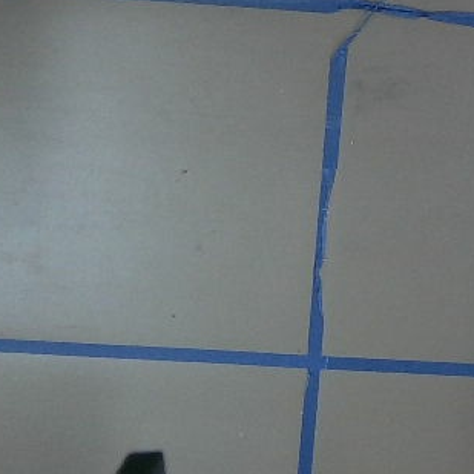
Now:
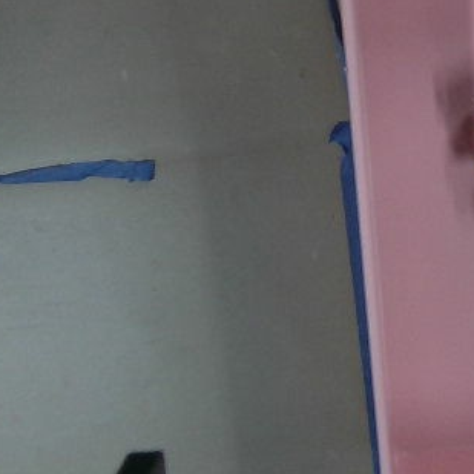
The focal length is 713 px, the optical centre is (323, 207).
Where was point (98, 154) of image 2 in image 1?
out of view
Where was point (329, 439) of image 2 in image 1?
out of view
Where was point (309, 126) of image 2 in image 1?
out of view
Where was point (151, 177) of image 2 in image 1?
out of view
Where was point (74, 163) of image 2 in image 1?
out of view
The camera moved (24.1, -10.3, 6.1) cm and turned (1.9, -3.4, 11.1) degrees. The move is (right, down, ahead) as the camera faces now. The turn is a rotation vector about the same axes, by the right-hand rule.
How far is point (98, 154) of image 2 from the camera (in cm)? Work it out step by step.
Same point in image 1: out of view, so can't triangulate
Estimated depth ~ 37.8 cm
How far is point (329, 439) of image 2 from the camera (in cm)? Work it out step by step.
Same point in image 1: out of view, so can't triangulate
Estimated depth ~ 41.2 cm
